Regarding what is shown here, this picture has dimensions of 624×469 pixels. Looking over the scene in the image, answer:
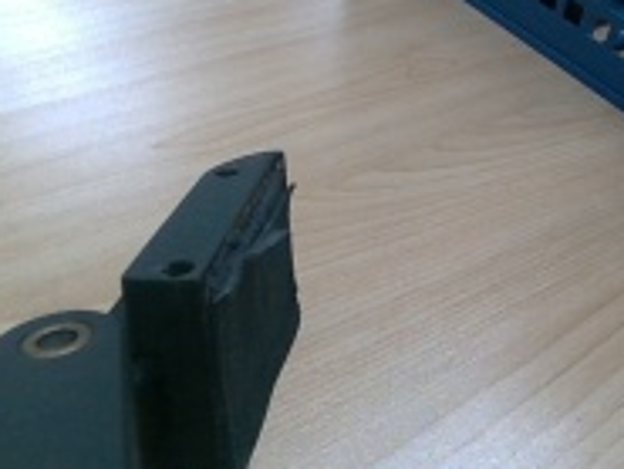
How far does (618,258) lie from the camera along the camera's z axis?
0.884ft

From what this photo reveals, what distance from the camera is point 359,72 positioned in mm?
351

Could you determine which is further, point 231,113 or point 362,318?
point 231,113

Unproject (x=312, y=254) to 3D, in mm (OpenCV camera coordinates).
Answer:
(1, 7, 266)

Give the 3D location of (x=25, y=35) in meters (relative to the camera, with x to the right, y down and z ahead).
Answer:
(-0.128, -0.091, 0.356)

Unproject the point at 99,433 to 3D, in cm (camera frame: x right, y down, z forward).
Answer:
(-1.7, 1.6, 6.5)

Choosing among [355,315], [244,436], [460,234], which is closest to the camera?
[244,436]

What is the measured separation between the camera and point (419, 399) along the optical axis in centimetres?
22.4

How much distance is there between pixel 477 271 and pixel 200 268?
196mm

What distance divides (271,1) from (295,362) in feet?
0.75

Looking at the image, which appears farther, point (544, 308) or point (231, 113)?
point (231, 113)

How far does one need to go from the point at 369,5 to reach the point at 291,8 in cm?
4.3

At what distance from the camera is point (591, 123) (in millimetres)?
332

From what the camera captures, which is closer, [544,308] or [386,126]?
[544,308]

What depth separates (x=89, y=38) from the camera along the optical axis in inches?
14.02

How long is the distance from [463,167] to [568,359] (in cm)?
10.1

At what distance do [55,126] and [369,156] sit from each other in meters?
0.12

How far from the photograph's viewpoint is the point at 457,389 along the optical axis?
22.6cm

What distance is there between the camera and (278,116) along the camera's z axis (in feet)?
1.06

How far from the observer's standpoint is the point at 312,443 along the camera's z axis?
0.21 metres

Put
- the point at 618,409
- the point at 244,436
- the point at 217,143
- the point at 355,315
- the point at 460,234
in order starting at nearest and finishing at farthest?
the point at 244,436
the point at 618,409
the point at 355,315
the point at 460,234
the point at 217,143

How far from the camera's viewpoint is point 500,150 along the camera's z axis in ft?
1.03
